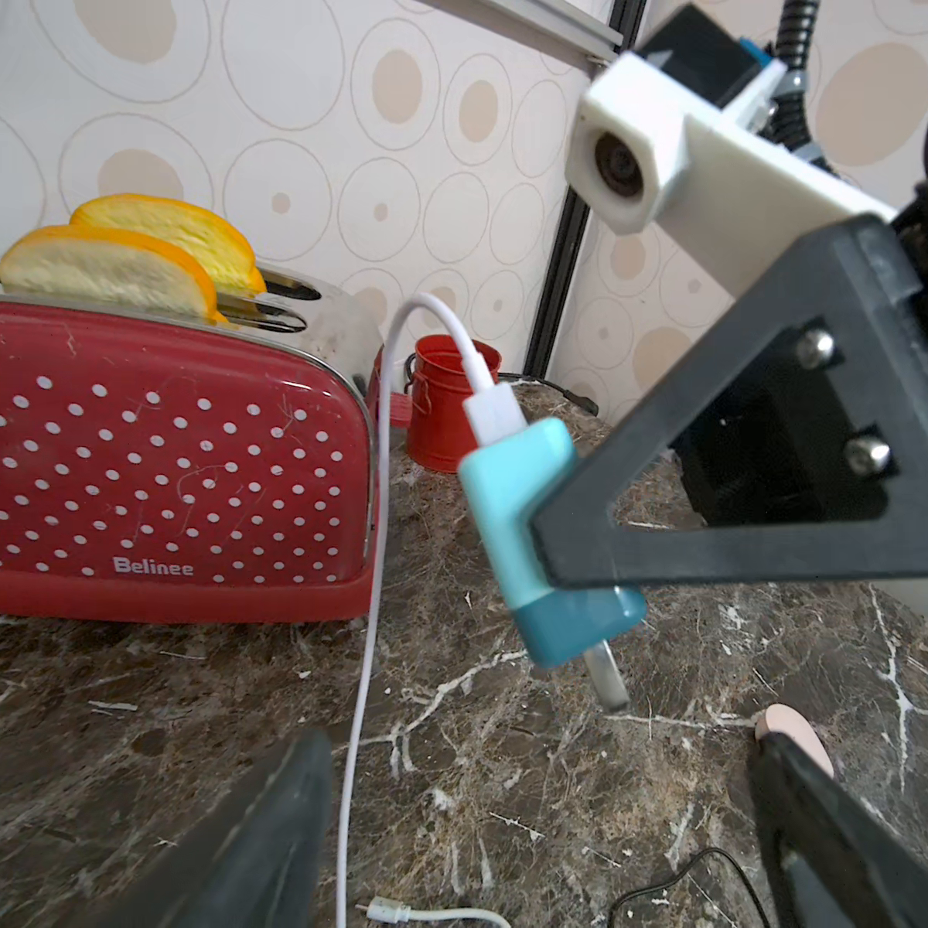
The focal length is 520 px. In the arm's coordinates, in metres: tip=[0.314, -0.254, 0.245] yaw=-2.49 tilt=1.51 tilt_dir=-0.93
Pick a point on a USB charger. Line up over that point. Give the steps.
USB charger: at (516, 497)
Spot straight below the gripper: below the image
Error right in the image ≈ -0.011 m
Error up in the image ≈ 0.032 m
Image right, in the arm's axes = (cos(yaw), sin(yaw)) = (cos(-2.49), sin(-2.49)) = (-0.795, -0.606)
Image up, in the arm's axes = (-sin(yaw), cos(yaw)) = (0.606, -0.795)
Move = error right × image right + error up × image up = -0.011 × (-0.795, -0.606) + 0.032 × (0.606, -0.795) = (0.028, -0.019) m
Target = tip + move = (0.314, -0.254) + (0.028, -0.019) = (0.342, -0.273) m
Distance to move = √(0.028² + (-0.019)²) = 0.034 m
Lined up to begin with (within 0.02 m)? 0.034 ≥ 0.02, so no
